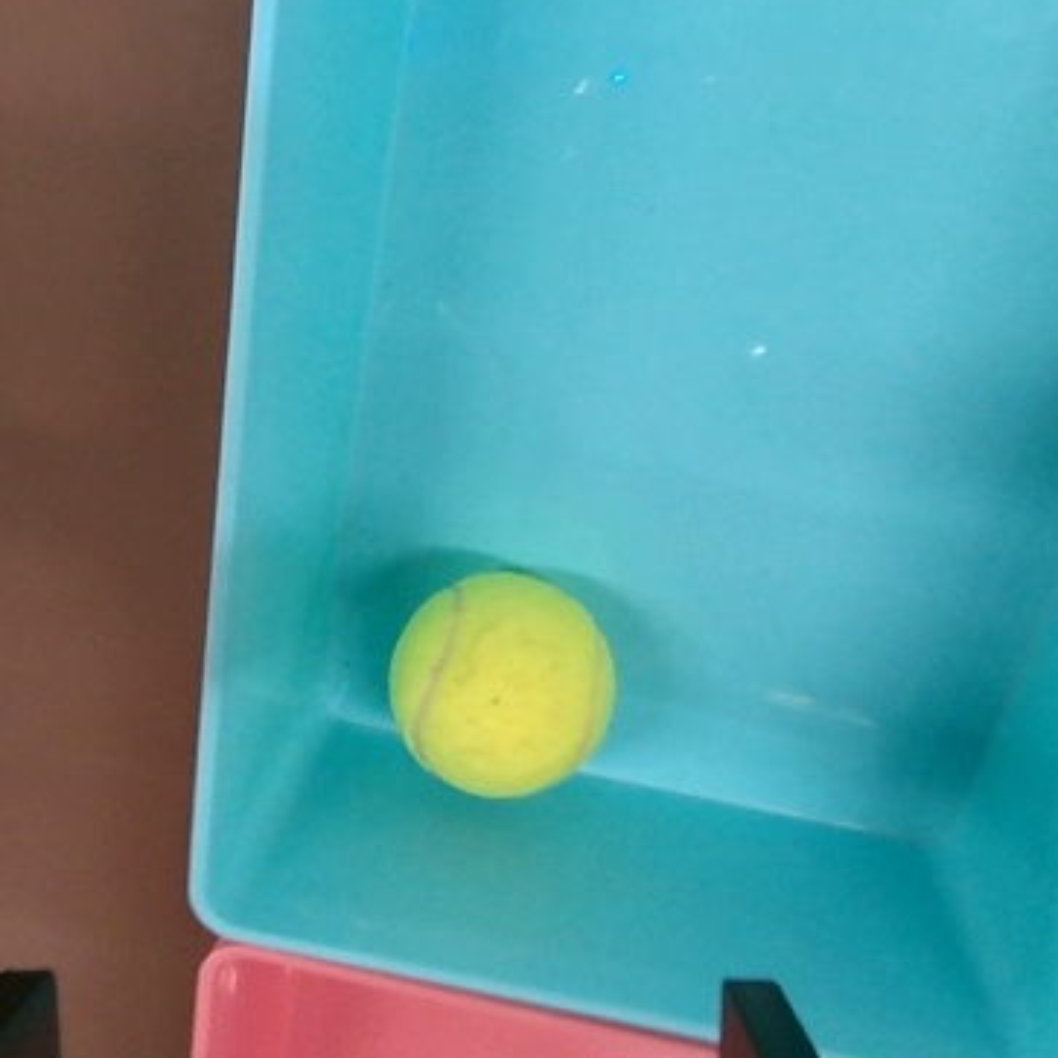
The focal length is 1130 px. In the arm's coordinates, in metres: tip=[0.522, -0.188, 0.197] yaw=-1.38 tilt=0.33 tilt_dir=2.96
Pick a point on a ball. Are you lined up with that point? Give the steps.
Ball: at (505, 686)
Going straight down, the gripper lands at: (512, 517)
Gap right in the picture ≈ 0.003 m
Gap up in the picture ≈ -0.028 m
Picture right, in the arm's axes = (cos(yaw), sin(yaw)) = (cos(-1.38), sin(-1.38)) = (0.190, -0.982)
Picture up, in the arm's axes = (-sin(yaw), cos(yaw)) = (0.982, 0.190)
Move = gap right × picture right + gap up × picture up = 0.003 × (0.190, -0.982) + (-0.028) × (0.982, 0.190) = (-0.027, -0.008) m
Goal = tip + move = (0.522, -0.188) + (-0.027, -0.008) = (0.495, -0.196) m
Distance to move = √((-0.027)² + (-0.008)²) = 0.028 m
Lined up (within 0.02 m)? 0.028 ≥ 0.02, so no
